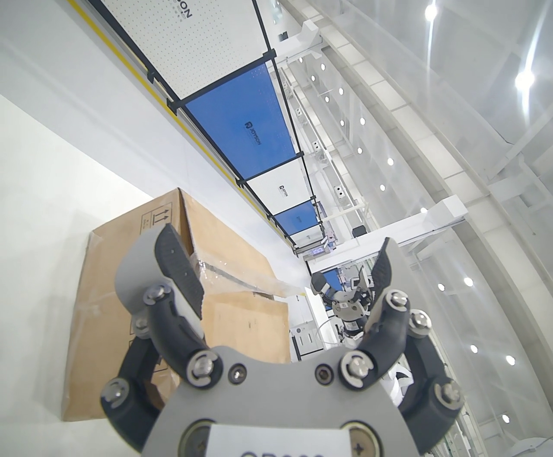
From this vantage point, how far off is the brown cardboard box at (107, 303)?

22.3 centimeters.

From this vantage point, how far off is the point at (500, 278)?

598.5 centimeters.

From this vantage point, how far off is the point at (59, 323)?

22.1 centimeters.

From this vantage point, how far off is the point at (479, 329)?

710.4 centimeters.

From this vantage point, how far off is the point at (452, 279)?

781.1 centimeters.

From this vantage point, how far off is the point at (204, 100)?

215.6 centimeters.

